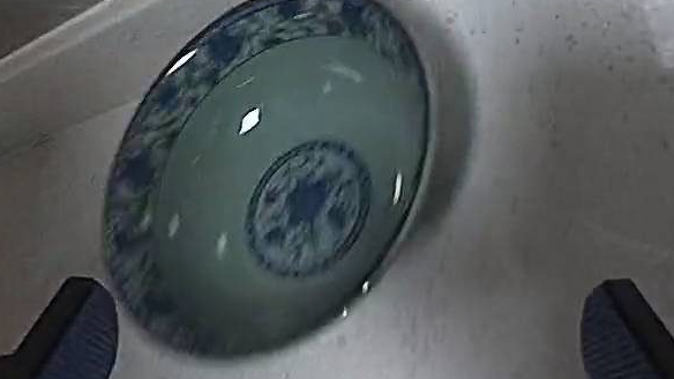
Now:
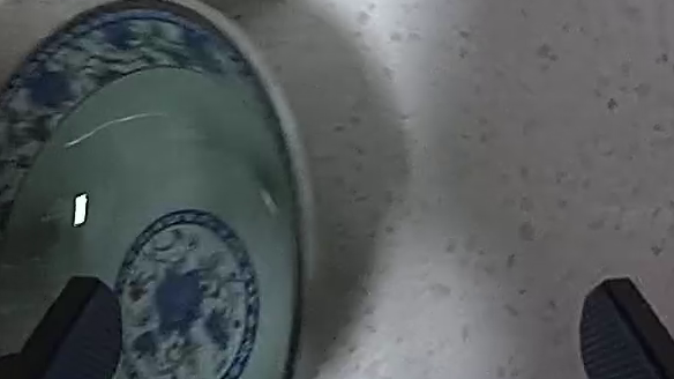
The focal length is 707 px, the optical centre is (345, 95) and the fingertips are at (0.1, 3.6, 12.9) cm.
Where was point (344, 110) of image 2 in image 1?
[438, 76]
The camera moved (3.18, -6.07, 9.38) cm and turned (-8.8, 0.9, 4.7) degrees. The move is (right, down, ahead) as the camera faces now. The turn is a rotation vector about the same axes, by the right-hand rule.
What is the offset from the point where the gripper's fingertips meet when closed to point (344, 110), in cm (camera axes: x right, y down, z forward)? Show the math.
Match in image 1: (438, 76)
Lens distortion: small
With the camera's turn undone = (438, 76) rotated by (8.8, -0.9, -4.7) degrees = (422, -41)
Parallax in y = -41 - 110 = -151 px
Pixels from centre = -41 - 95 = -136 px
Depth = (focal length × move down - pixels from centre × move ahead) / parallax = (707 × (-6.07) - (-136) × 9.38) / (-151) = (-4291.49 - (-1275.68)) / (-151) = -3015.81 / (-151) = 20.0 cm
Right of the camera = (x - centre x) × depth / focal length = (344 - 345) × 20.0 / 707 = 0.0 cm
Down from the camera = (y - centre y) × depth / focal length = (110 - 95) × 20.0 / 707 = 0.4 cm
From the fingertips = (right, down, depth) - fingertips = (0.0, 0.4, 20.0) - (0.1, 3.6, 12.9) = (-0.1, -3.2, 7.1) cm
Between the fingers? no
